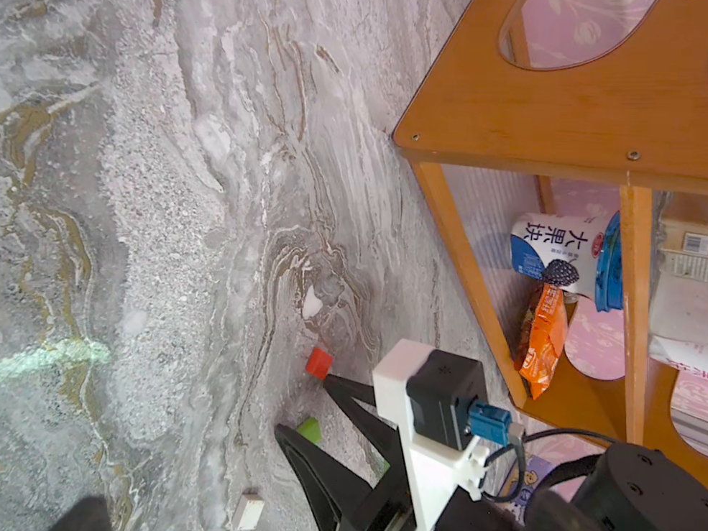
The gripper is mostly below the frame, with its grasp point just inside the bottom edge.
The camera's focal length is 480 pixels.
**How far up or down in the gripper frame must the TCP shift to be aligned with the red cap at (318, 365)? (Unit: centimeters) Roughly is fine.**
down: 13 cm

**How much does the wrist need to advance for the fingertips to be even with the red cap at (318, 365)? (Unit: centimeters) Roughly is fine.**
20 cm

